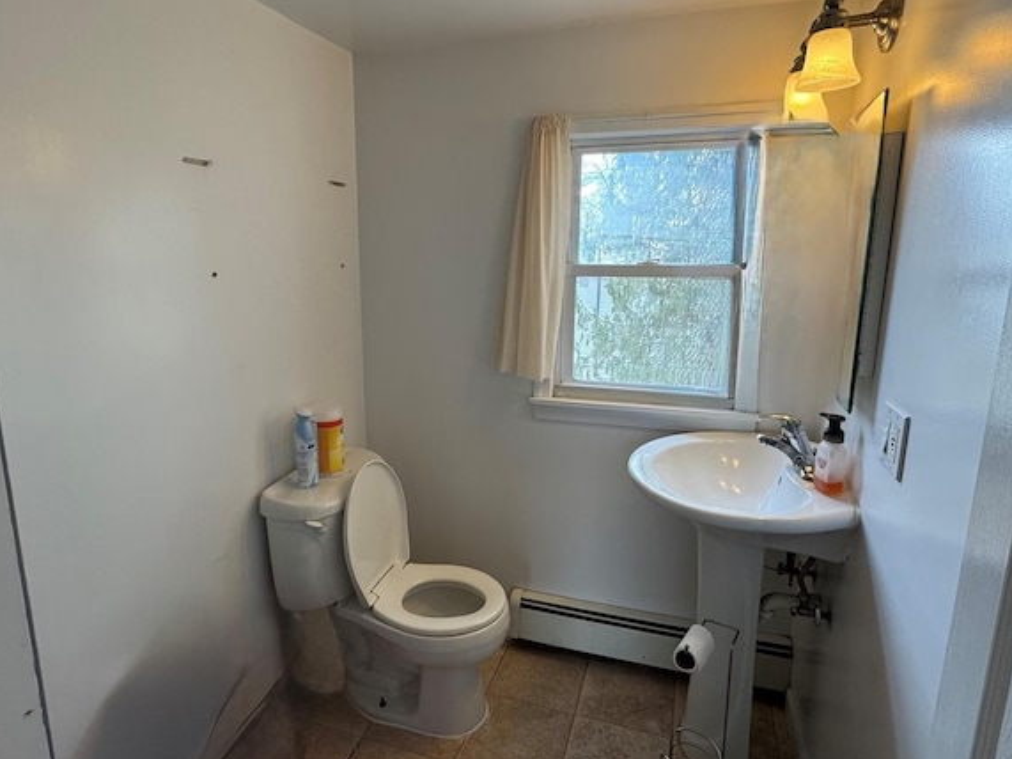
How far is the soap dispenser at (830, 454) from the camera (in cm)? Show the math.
Endpoints: (831, 412), (831, 496)
True size: about 21.3 cm
Apparent size = 496 - 412 = 84 px
Focal length: about 610 px
Distance = focal length * true size / apparent size = 610 * 21.3 / 84 = 154.7 cm
